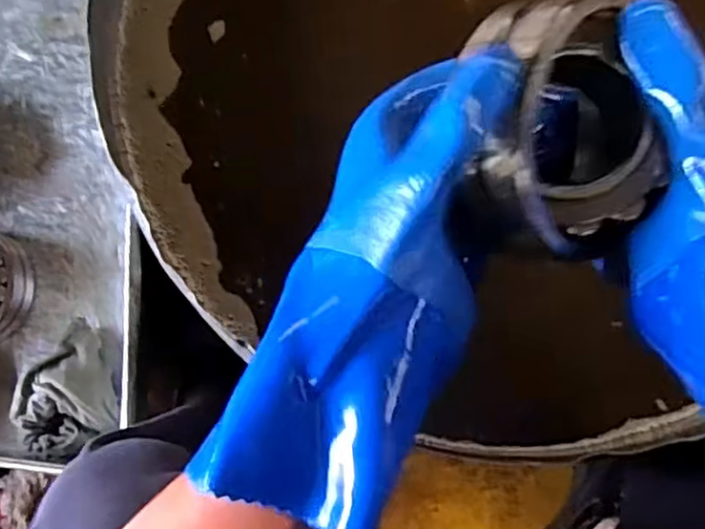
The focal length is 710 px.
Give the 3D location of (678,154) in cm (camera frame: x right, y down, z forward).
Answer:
(13.2, -4.4, 33.5)

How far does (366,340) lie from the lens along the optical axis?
28.9cm

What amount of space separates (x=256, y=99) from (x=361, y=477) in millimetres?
331

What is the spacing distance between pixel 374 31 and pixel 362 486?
1.229ft

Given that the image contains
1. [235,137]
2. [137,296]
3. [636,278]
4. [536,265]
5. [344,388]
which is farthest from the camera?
[536,265]

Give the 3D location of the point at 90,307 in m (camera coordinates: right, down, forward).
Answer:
(-0.261, 0.043, 0.673)

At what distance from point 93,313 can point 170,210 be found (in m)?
0.217

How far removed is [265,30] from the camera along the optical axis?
1.778 feet

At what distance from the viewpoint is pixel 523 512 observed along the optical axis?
2.608 feet

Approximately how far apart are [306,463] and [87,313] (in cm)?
46.3

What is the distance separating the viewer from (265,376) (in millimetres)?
283

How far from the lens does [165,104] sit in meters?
0.522

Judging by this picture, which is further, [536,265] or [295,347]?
[536,265]

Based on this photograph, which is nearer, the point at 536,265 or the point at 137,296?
the point at 137,296

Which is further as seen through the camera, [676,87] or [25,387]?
[25,387]

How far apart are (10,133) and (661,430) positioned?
630mm

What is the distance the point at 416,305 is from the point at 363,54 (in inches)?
11.86

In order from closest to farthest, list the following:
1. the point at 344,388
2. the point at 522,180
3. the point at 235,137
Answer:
the point at 344,388
the point at 522,180
the point at 235,137

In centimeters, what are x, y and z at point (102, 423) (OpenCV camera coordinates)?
(-22.8, 14.5, 61.1)

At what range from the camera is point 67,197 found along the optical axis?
2.239ft

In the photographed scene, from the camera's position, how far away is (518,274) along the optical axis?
2.102 ft

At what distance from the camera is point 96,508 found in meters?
0.317

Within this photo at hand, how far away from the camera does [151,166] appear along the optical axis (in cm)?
51.4
